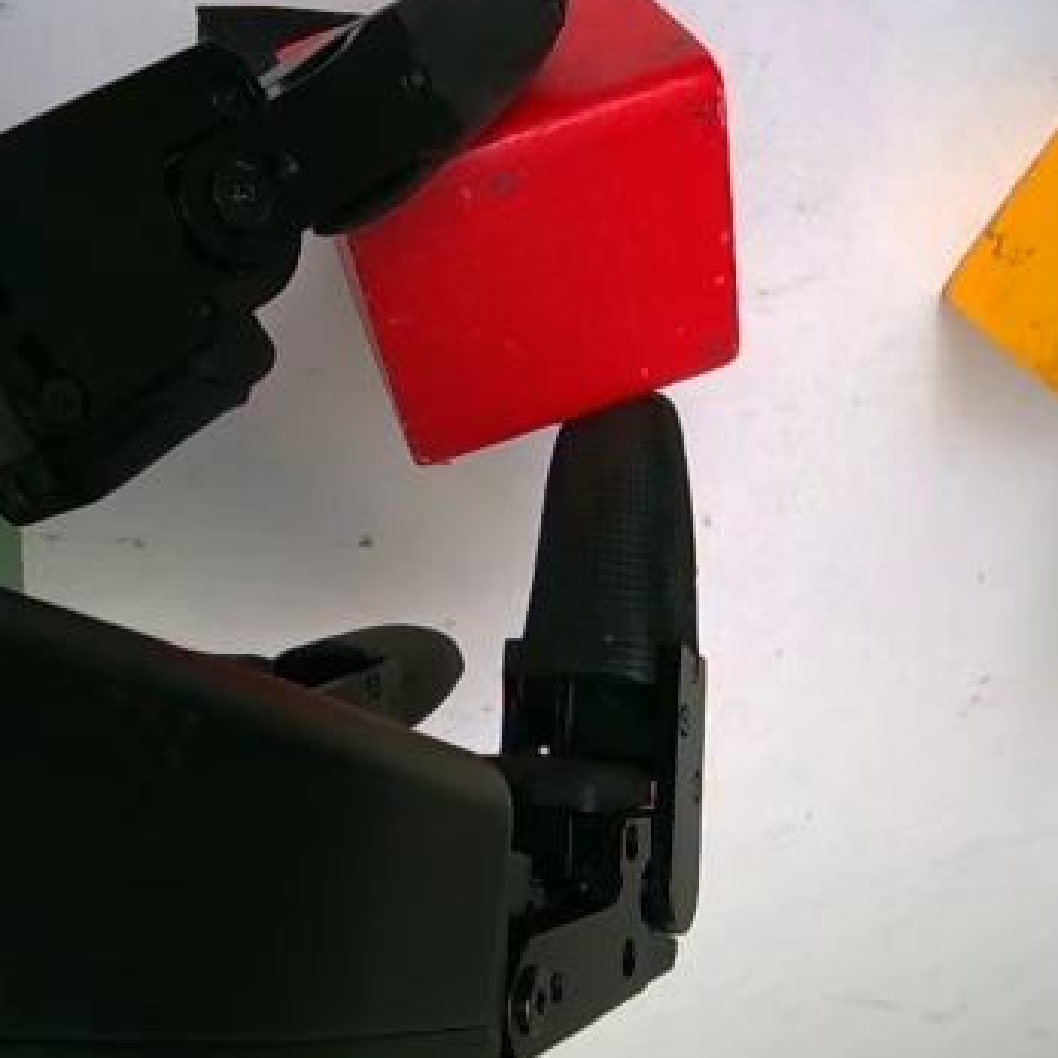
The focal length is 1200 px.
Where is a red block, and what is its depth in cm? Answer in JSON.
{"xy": [548, 284], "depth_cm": 16.0}
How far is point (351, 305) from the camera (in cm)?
21.6
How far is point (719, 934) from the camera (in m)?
0.432
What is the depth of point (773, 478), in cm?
27.9
